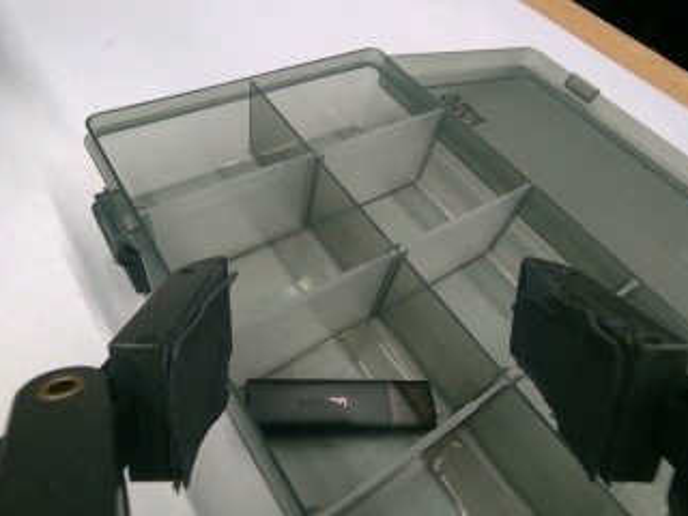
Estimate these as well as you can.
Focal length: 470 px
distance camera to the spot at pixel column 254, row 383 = 14.7 cm
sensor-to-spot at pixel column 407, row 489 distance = 14.4 cm
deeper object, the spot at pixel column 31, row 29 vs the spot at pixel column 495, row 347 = The spot at pixel column 31, row 29
